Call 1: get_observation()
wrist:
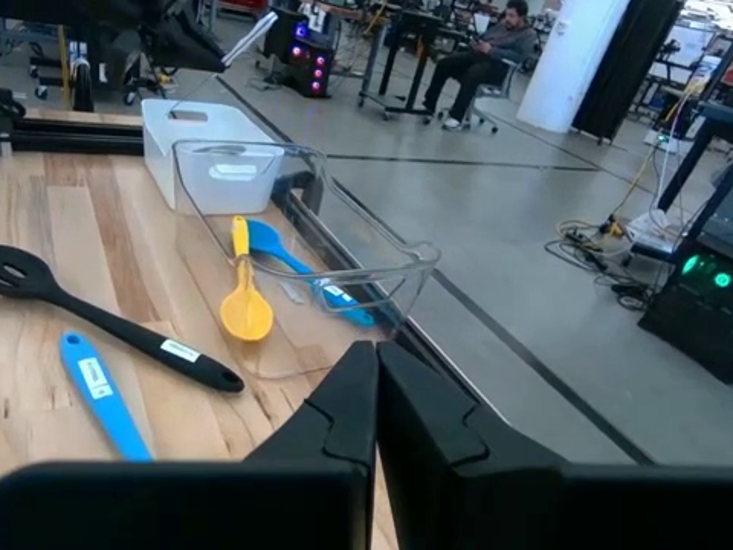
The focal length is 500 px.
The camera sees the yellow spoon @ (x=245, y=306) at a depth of 43 cm.
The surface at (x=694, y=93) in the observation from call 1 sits 302 cm from the camera.
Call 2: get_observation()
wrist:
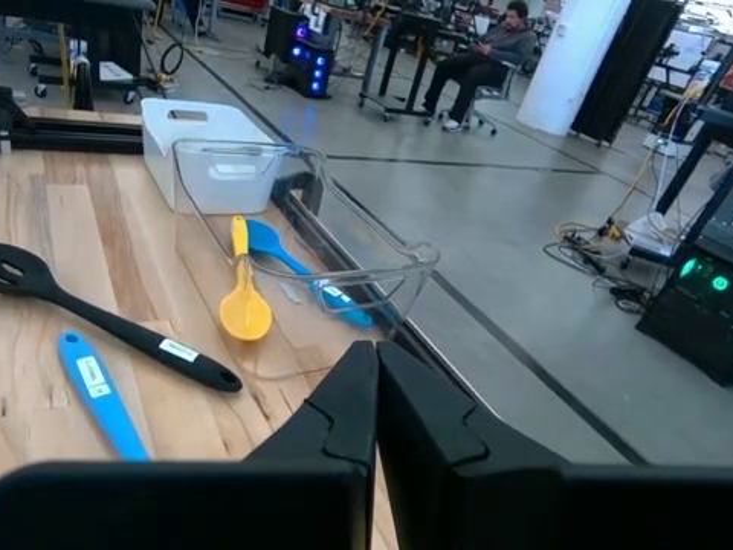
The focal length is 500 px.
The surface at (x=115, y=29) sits 99 cm from the camera.
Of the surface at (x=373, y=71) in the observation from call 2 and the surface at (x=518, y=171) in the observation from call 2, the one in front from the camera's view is the surface at (x=518, y=171) in the observation from call 2.
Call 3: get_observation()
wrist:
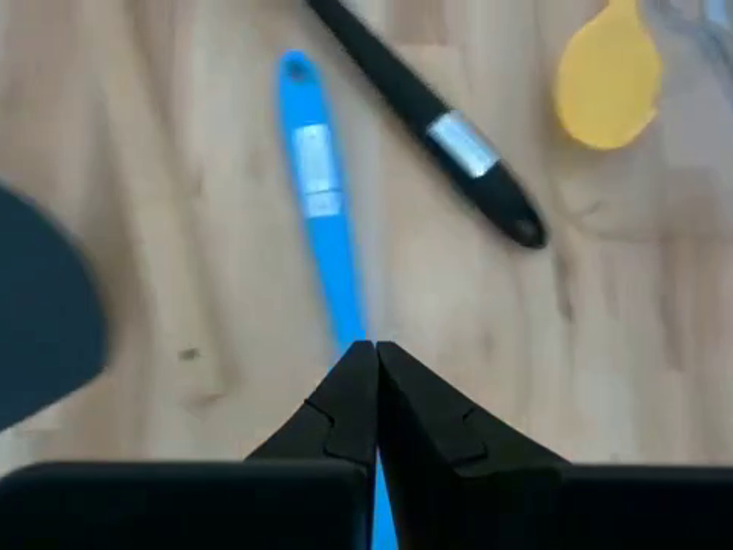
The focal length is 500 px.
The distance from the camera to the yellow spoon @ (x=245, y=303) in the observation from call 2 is 43 cm.
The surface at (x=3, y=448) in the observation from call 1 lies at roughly 28 cm from the camera.
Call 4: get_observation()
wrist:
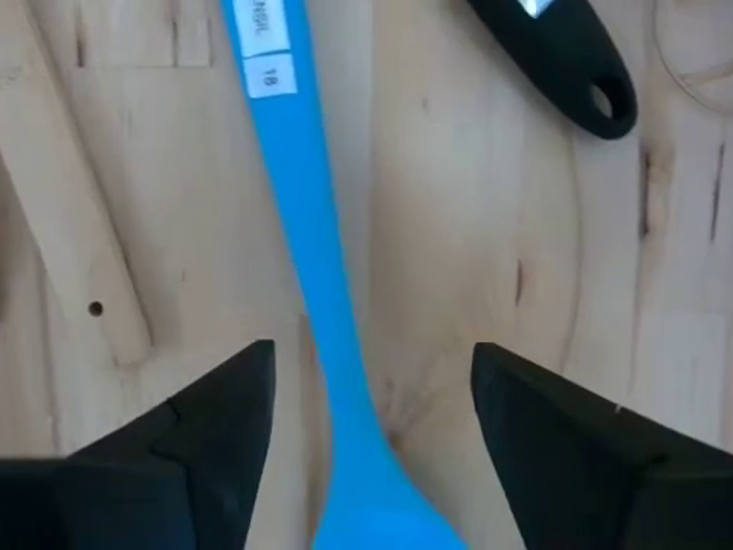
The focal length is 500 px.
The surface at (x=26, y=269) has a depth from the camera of 14 cm.
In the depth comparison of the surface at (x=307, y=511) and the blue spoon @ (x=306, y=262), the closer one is the blue spoon @ (x=306, y=262).
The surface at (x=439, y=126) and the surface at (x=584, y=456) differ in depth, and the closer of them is the surface at (x=584, y=456).
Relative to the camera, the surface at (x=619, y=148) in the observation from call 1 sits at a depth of 613 cm.
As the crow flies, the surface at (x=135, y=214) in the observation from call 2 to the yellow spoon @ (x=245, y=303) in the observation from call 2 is 21 cm.
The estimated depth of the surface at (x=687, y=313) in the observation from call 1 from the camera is 253 cm.
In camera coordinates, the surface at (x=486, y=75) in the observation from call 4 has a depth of 14 cm.
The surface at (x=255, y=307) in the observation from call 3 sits 21 cm from the camera.
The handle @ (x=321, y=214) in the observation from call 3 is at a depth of 20 cm.
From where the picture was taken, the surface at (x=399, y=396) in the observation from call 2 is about 8 cm away.
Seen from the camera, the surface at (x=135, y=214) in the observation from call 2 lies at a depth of 55 cm.
